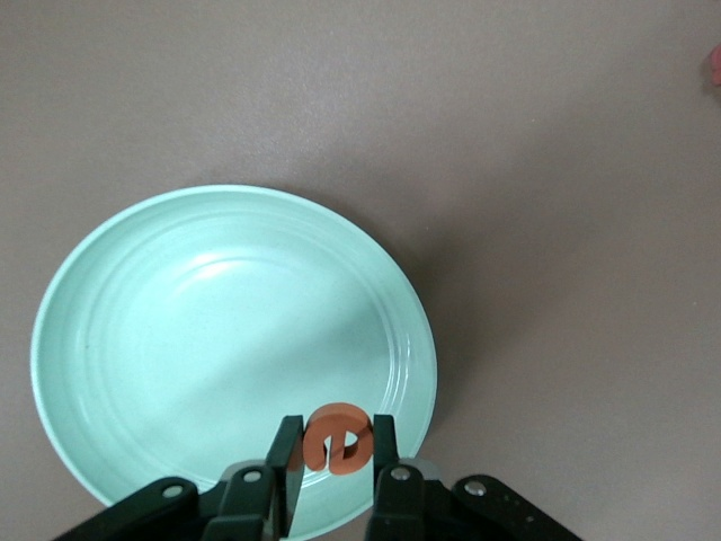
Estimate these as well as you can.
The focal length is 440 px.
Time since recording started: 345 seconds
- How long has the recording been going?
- 345 seconds
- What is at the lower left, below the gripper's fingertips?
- It is a round, pale mint-green plate.
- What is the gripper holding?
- It is holding a small orange letter-shaped piece between its fingers.
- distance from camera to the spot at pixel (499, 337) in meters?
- Around 0.249 m
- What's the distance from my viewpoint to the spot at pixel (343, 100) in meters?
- Around 0.216 m
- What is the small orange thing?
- A piece shaped like a letter "e"
